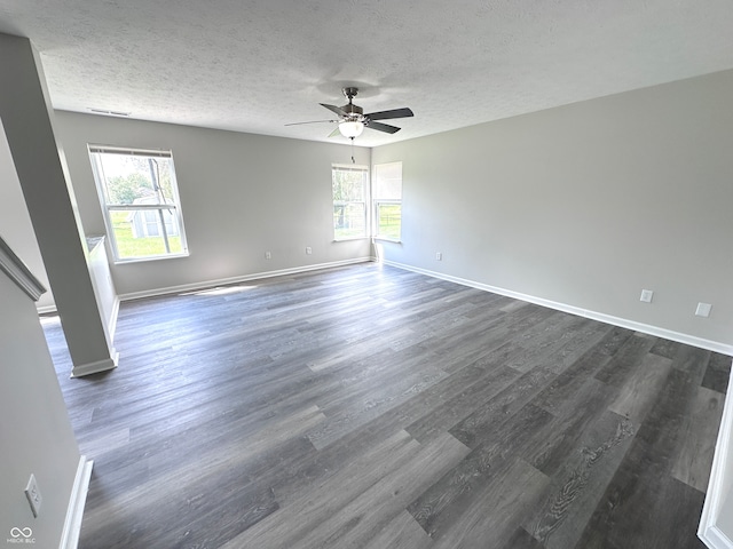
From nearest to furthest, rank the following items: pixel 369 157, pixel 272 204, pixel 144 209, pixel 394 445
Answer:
pixel 394 445
pixel 144 209
pixel 272 204
pixel 369 157

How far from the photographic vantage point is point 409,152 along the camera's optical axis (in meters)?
5.23

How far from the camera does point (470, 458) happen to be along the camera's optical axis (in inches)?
64.2

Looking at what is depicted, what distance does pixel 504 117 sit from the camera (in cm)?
378

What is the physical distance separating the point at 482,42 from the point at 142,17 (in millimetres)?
2106

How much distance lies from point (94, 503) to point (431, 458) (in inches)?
65.8

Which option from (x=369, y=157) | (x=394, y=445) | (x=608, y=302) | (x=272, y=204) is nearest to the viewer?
(x=394, y=445)

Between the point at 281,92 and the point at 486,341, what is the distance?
10.4 feet

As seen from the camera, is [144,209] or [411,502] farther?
[144,209]

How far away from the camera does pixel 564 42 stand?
78.0 inches

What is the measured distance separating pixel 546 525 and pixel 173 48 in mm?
3512

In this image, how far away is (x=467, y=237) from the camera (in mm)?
4586

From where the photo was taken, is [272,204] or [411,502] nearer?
[411,502]

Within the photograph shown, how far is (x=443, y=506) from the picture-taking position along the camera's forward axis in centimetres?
138

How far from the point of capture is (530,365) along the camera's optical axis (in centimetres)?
249

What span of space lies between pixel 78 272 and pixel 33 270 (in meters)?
2.29

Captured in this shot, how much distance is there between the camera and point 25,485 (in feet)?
3.16

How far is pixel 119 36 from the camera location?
6.18 feet

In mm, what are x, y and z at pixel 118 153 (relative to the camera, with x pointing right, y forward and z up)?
(-3221, 3811, 1569)

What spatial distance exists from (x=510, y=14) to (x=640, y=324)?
127 inches

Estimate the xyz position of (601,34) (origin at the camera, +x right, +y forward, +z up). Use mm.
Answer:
(1514, 1887, 1543)

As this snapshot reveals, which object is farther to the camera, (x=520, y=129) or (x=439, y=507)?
(x=520, y=129)

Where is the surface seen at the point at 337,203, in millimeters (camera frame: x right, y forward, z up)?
(-590, 5926, 1446)
